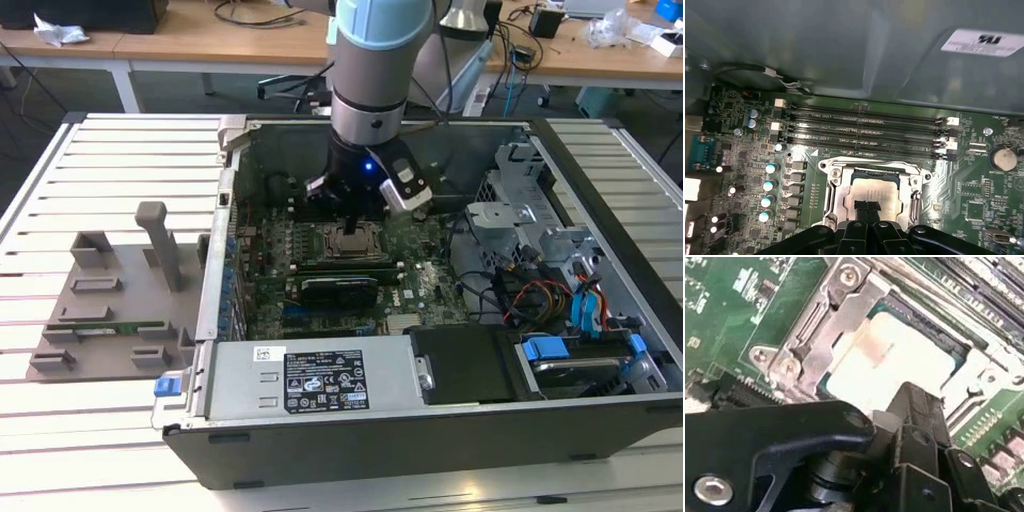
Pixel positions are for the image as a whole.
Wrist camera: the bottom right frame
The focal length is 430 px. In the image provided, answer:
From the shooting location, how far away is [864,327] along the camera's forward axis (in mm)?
168

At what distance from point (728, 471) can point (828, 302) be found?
0.335 ft

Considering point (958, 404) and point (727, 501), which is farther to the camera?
point (958, 404)

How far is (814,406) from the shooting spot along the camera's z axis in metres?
0.110

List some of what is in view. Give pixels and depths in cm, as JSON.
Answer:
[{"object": "cpu", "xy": [890, 353], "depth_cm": 17.1}]

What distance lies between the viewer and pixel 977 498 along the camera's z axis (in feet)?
0.340

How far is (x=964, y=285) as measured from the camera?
0.528 feet

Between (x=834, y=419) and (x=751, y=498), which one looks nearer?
(x=751, y=498)

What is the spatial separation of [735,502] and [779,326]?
11.7 cm

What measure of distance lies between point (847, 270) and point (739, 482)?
104 millimetres

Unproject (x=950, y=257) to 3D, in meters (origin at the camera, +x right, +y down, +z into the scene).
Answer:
(0.035, -0.045, 0.157)

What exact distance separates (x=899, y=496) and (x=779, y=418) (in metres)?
0.033

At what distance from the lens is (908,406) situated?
152 millimetres

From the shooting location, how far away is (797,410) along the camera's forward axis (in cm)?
10.5

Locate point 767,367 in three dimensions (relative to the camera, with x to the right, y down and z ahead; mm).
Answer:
(-37, -7, 188)

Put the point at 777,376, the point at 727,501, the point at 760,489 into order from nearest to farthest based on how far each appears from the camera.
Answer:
the point at 727,501
the point at 760,489
the point at 777,376

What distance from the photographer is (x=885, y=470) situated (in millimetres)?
113

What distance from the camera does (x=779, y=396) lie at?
7.57 inches
